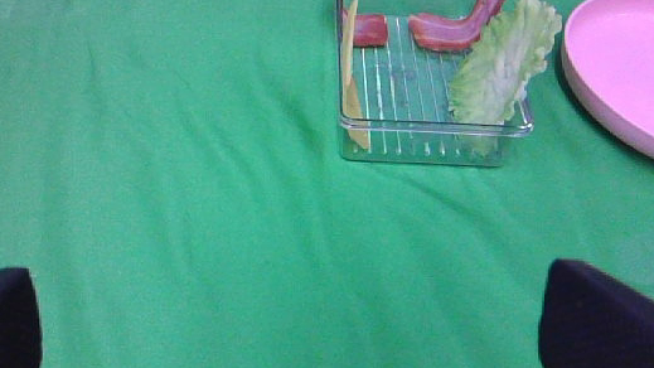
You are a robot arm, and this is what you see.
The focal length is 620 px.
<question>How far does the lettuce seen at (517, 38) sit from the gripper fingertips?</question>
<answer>Around 15.2 inches, I'd say.</answer>
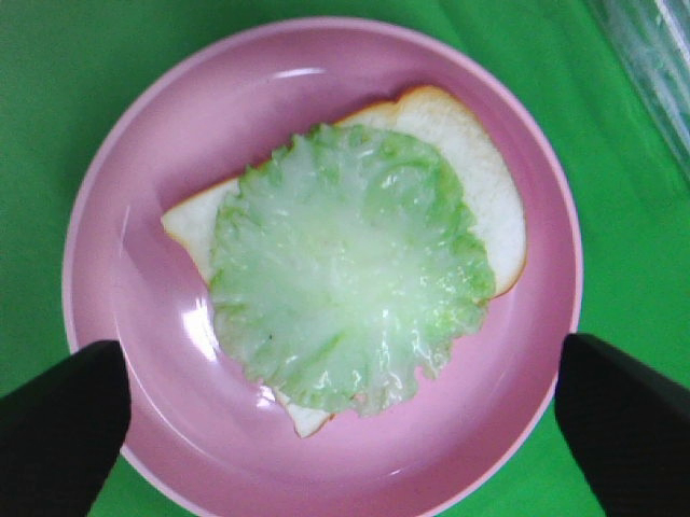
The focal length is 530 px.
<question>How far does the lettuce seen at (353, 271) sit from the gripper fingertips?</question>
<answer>Around 3.7 inches, I'd say.</answer>
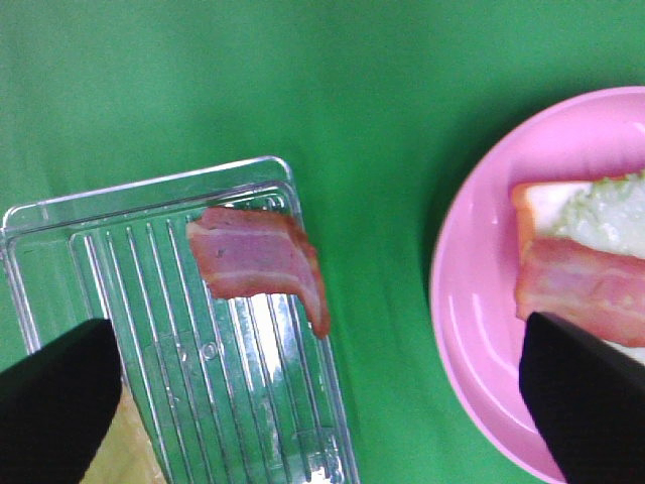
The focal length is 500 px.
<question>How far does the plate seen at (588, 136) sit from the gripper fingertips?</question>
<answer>Around 8.6 inches, I'd say.</answer>
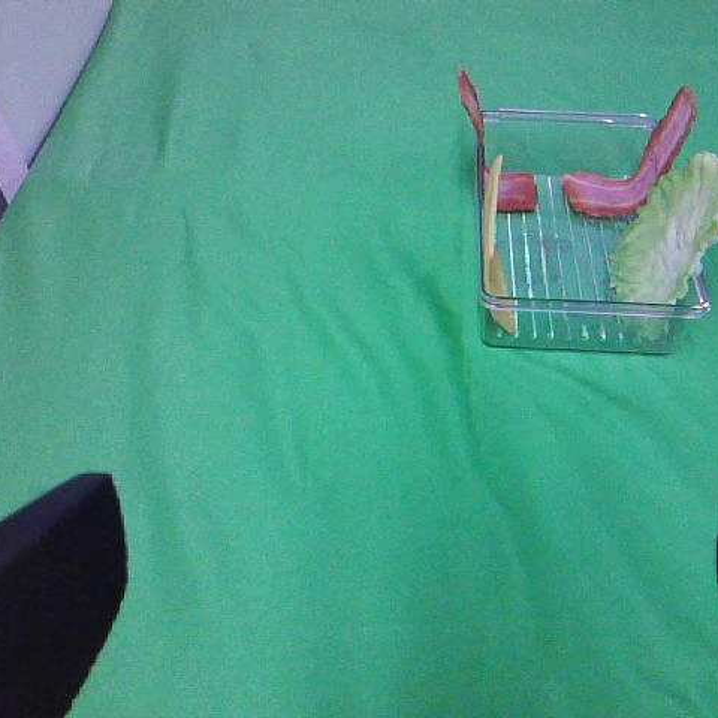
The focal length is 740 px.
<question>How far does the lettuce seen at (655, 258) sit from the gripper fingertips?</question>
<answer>Around 15.3 inches, I'd say.</answer>
